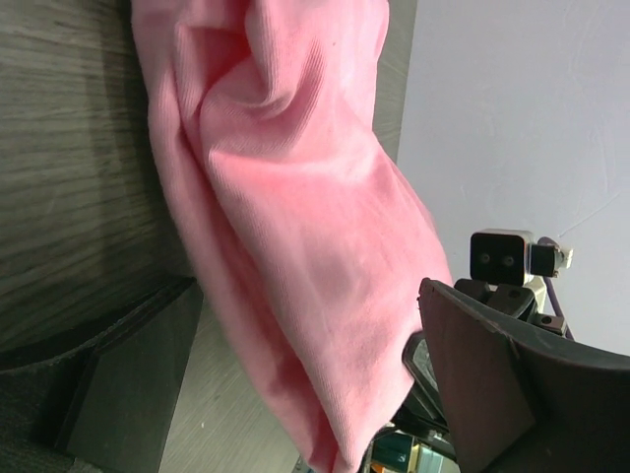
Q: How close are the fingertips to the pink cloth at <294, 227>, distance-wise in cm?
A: 2.9
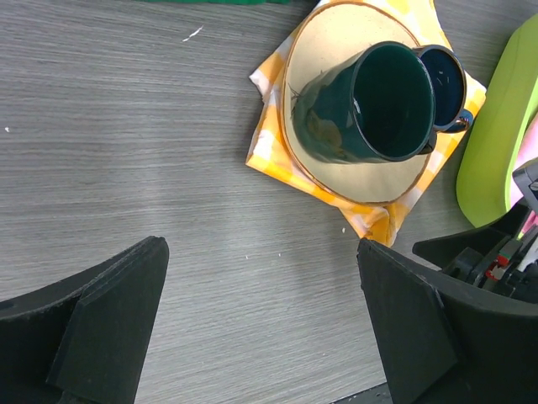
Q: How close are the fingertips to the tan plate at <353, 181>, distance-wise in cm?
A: 20.0
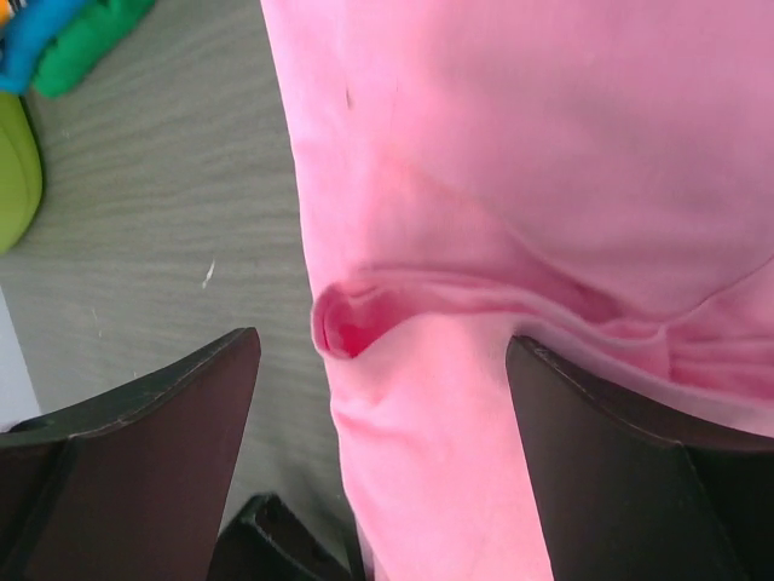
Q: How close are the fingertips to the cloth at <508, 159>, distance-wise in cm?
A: 6.8
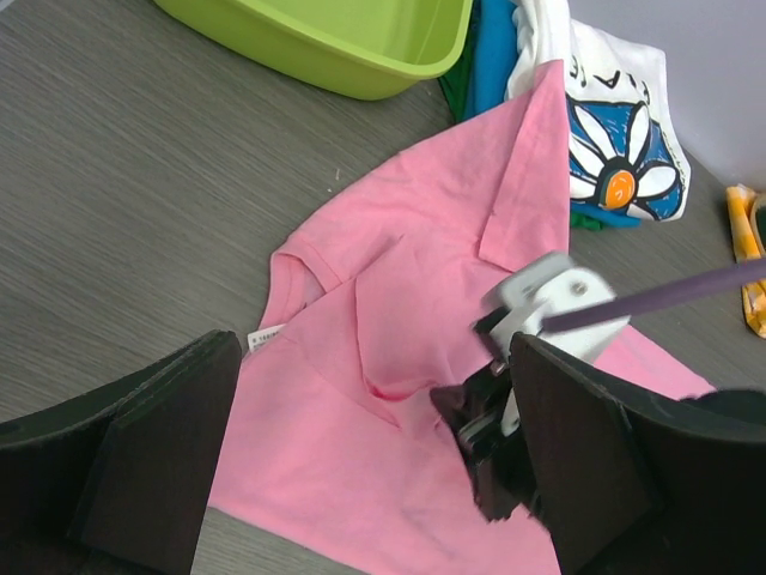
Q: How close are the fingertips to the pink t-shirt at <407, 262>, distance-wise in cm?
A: 25.0
